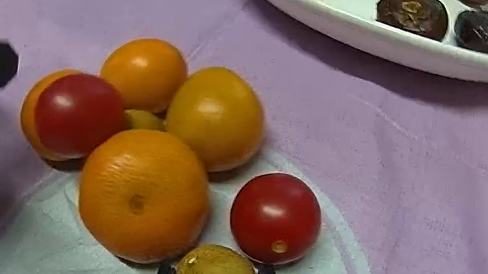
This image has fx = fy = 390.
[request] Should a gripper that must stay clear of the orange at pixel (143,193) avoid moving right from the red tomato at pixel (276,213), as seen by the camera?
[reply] no
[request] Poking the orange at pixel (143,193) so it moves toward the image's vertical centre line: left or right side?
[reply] left
